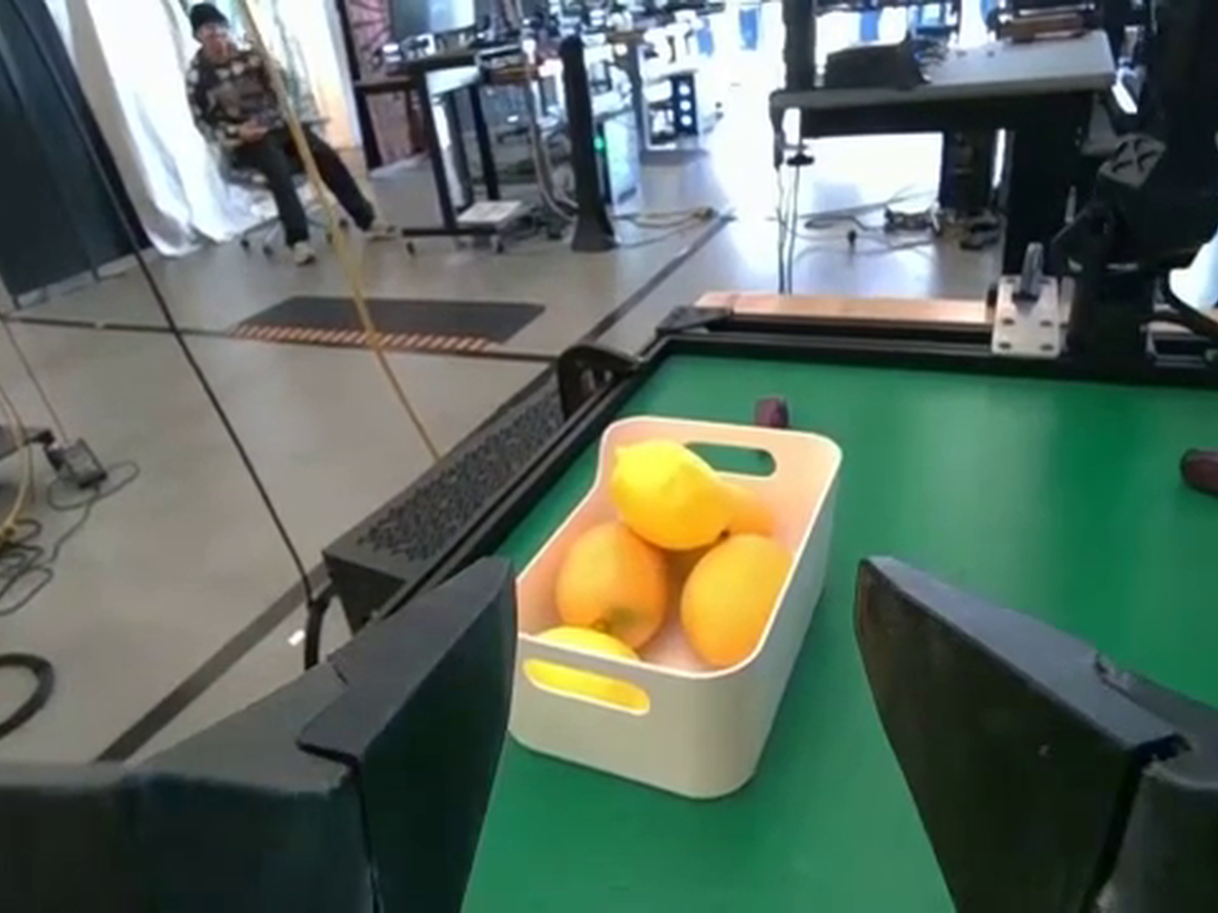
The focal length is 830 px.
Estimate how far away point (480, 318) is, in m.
3.343
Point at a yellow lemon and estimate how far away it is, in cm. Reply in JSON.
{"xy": [673, 503], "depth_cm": 40.7}
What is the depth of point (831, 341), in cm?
72.0
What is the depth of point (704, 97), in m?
5.113
